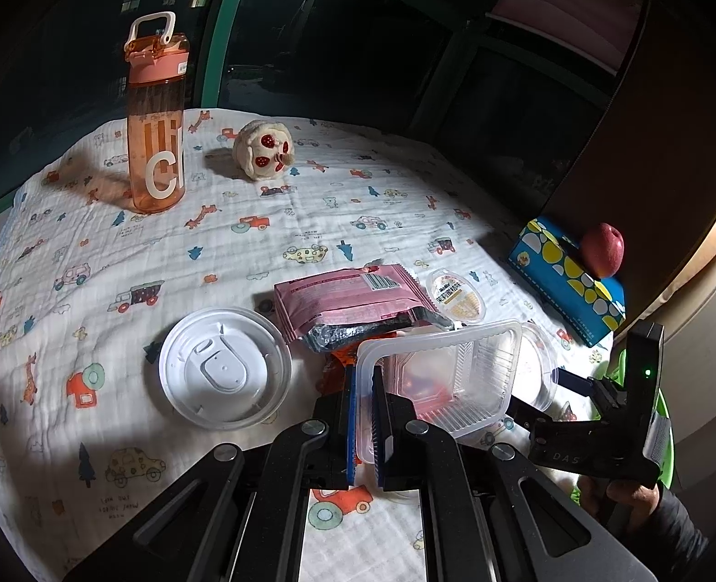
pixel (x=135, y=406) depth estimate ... 14.0 centimeters
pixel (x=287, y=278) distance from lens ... 26.2 centimeters
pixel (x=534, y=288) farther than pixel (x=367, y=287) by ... 17.0 centimeters
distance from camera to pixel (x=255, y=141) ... 31.6 centimeters
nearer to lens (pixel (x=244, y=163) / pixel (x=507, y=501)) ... pixel (x=507, y=501)
